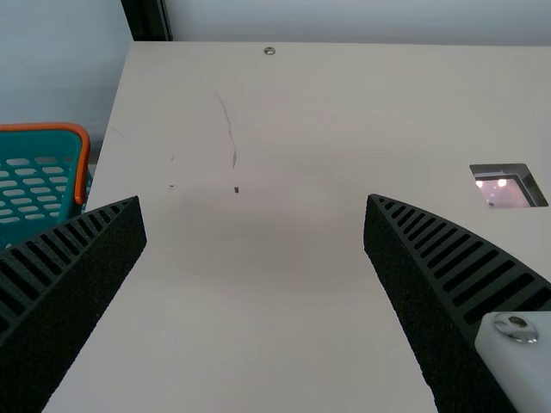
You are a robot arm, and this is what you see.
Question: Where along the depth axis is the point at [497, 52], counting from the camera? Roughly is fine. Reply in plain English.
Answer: It's 438 mm away.

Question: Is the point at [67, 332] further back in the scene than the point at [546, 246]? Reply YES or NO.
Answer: NO.

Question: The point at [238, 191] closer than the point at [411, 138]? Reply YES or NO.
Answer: YES.

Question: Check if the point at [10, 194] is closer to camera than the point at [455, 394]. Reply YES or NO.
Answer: NO.

